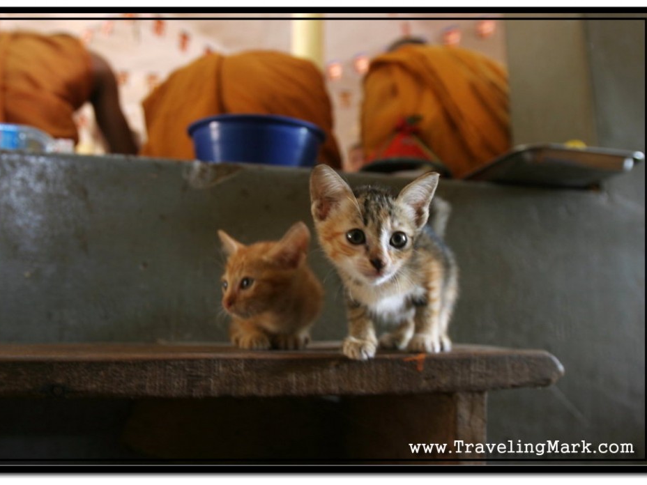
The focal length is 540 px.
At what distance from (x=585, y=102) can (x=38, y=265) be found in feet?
3.51

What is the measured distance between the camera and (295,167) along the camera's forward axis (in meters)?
0.72

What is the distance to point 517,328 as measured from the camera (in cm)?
104

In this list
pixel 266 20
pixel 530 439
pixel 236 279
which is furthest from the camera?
pixel 530 439

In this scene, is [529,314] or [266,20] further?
[529,314]

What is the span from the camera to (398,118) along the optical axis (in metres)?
1.20

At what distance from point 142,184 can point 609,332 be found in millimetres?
913

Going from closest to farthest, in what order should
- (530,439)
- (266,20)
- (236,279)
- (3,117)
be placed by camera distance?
1. (236,279)
2. (266,20)
3. (530,439)
4. (3,117)

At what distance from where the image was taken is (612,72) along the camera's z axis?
108cm

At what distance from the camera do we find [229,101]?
3.67 ft

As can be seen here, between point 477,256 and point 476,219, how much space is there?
0.23 ft

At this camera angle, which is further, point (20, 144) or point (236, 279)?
point (20, 144)

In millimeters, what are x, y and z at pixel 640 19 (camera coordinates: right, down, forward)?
(445, -313, 764)

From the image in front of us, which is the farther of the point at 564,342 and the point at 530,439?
the point at 564,342

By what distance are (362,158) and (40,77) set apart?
2.44ft

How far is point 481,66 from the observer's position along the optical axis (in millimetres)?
1223

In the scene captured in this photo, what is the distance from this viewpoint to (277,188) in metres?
0.91

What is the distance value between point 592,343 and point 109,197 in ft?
3.06

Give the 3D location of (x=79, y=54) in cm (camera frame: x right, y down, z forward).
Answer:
(-57, -44, 124)

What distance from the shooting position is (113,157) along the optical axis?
36.8 inches

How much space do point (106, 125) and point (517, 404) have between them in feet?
4.37

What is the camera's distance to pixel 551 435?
1002 millimetres

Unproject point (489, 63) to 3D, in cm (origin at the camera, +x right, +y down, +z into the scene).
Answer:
(37, -41, 123)
